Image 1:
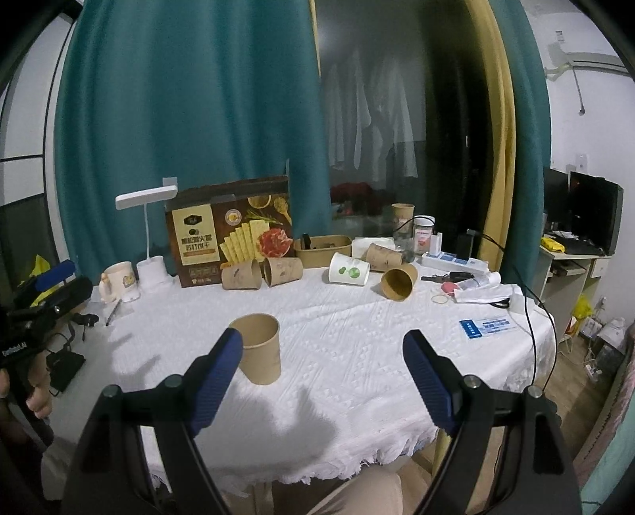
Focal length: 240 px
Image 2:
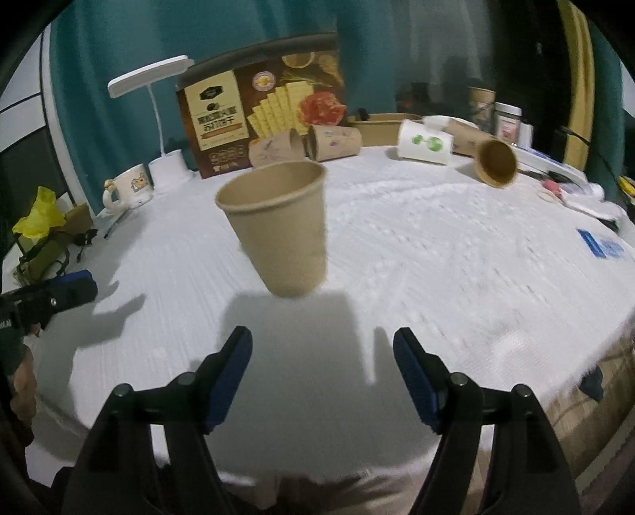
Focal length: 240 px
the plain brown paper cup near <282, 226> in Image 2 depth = 5.4 inches.
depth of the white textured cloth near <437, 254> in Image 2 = 7.7 inches.
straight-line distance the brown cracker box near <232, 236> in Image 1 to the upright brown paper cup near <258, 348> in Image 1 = 15.1 inches.
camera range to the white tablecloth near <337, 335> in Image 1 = 16.2 inches.
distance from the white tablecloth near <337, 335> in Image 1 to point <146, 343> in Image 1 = 15.0 inches.
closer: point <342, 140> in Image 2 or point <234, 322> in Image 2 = Point <234, 322> in Image 2.
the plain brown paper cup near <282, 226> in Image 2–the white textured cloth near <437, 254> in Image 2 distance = 5.4 inches.
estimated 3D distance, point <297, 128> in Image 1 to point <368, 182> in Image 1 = 28.9 inches.
